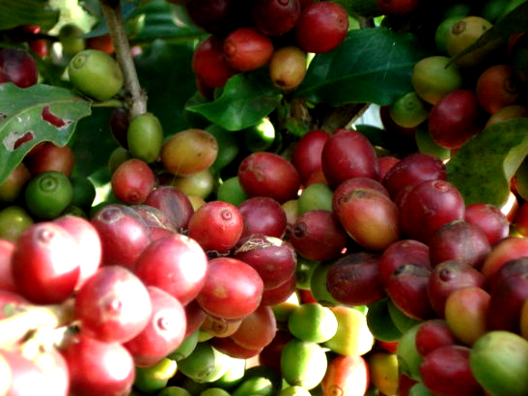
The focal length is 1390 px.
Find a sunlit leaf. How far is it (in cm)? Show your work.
Location: (241, 101)
Endpoints: (188, 110), (276, 88)
Span in the image = √((276 − 188)² + (110 − 88)²) = 91 px
Real span ≈ 2.9 cm
Depth = focal length × real span ÷ span in the image = 1390 × 2.9 ÷ 91 = 44.3 cm
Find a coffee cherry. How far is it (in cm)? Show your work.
Location: (45, 264)
Endpoints: (44, 222), (46, 302)
Span in the image = √((46 − 44)² + (302 − 222)²) = 80 px
Real span ≈ 1.5 cm
Depth = focal length × real span ÷ span in the image = 1390 × 1.5 ÷ 80 = 26.1 cm
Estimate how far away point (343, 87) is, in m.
0.465
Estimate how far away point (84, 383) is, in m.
0.267
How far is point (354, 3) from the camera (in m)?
0.502
